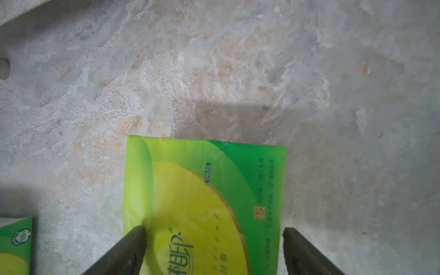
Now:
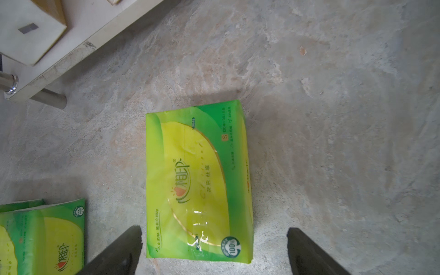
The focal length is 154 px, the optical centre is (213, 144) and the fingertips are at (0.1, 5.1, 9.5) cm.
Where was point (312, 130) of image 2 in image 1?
[359, 183]
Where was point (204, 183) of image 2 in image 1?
out of view
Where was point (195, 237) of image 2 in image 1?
out of view
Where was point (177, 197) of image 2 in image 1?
out of view
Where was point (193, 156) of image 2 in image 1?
[201, 232]
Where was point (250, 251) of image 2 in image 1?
out of view
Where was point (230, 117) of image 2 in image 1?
[272, 179]
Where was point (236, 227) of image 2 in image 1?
out of view
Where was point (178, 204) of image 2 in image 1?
out of view
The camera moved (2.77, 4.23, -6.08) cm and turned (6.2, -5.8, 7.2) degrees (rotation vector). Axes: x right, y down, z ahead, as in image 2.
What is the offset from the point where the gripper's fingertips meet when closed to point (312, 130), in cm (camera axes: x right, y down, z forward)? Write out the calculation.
In image 1: (359, 183)
Lens distortion: small
Without the rotation = (359, 183) rotated by (-6.2, 5.8, -7.2) degrees = (403, 184)
Shift in x = 403 − 312 = 91 px
Pixels from centre = 403 − 213 = 190 px
Depth = (focal length × move right − pixels from centre × move ahead) ÷ shift = (154 × 2.77 − 190 × (-6.08)) ÷ 91 = (426.58 − (-1155.2)) ÷ 91 = 1581.78 ÷ 91 = 17.4 cm
Right of the camera = (x − centre x) × depth ÷ focal length = (312 − 213) × 17.4 ÷ 154 = 11.2 cm
Down from the camera = (y − centre y) × depth ÷ focal length = (130 − 144) × 17.4 ÷ 154 = -1.6 cm
Offset = (right, down, depth) − fingertips = (11.2, -1.6, 17.4) − (0.1, 5.1, 9.5) = (11.1, -6.7, 7.9) cm
Between the fingers? no
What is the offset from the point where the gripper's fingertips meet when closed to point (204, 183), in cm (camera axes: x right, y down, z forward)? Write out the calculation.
In image 1: out of view, so can't triangulate
Depth ≈ 13.6 cm
Right of the camera ≈ -0.8 cm
Down from the camera ≈ 3.2 cm
Offset = (right, down, depth) − fingertips = (-0.8, 3.2, 13.6) − (0.1, 5.1, 9.5) = (-0.9, -1.9, 4.1) cm
Between the fingers? no
